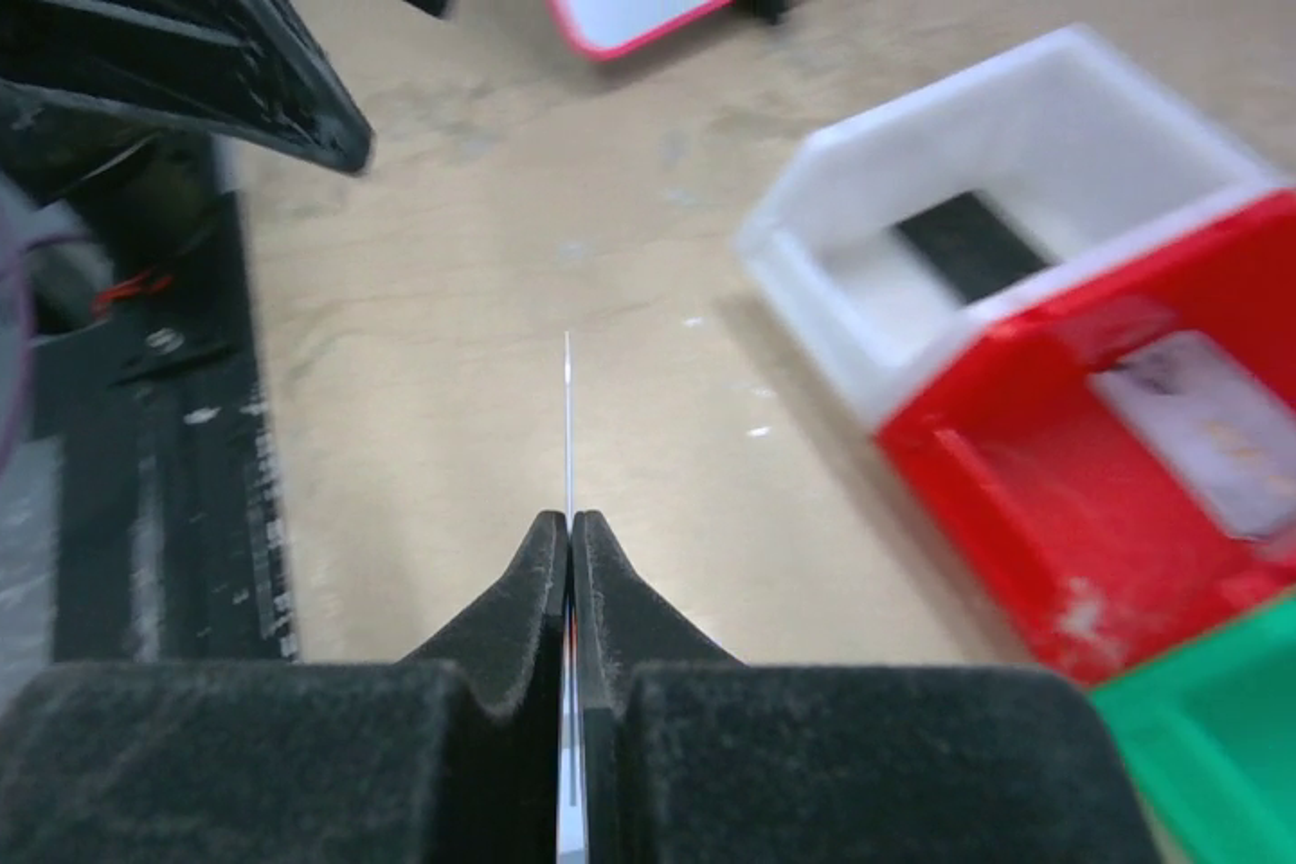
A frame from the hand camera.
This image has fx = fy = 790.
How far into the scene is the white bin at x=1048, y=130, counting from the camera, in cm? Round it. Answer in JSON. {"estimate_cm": 38}
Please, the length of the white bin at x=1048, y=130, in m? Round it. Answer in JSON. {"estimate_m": 0.19}
